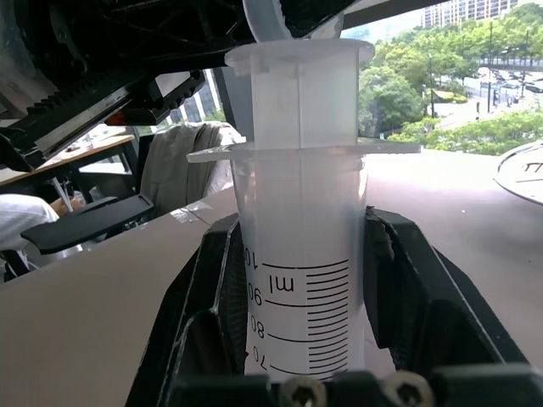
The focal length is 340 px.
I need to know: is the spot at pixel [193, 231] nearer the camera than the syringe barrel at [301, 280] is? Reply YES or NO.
NO
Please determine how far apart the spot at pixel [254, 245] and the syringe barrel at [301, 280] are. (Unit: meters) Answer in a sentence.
As the crow flies, the spot at pixel [254, 245] to the syringe barrel at [301, 280] is 0.014 m.
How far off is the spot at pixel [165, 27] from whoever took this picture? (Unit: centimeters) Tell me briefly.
The spot at pixel [165, 27] sits 8.4 cm from the camera.
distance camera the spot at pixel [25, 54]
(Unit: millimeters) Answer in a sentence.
From the viewpoint of this photo, the spot at pixel [25, 54] is 98 mm away.
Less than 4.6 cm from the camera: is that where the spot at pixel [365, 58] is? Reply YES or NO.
NO
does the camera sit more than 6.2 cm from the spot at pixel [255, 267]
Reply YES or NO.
YES
